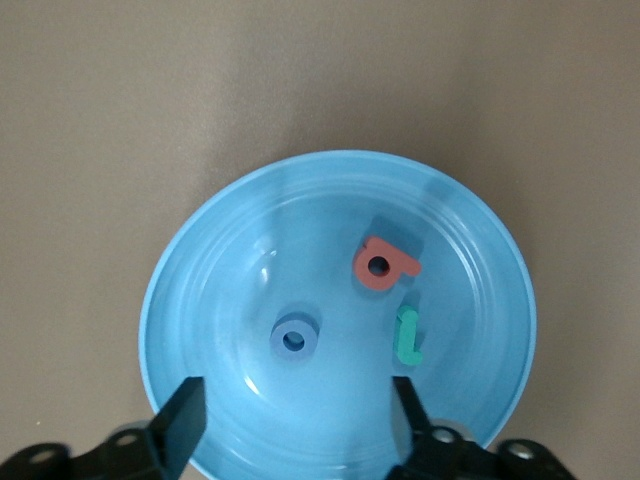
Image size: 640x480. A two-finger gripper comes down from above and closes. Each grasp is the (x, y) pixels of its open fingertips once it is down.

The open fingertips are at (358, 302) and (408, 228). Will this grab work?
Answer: Yes

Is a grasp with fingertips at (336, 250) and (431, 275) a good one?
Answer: Yes

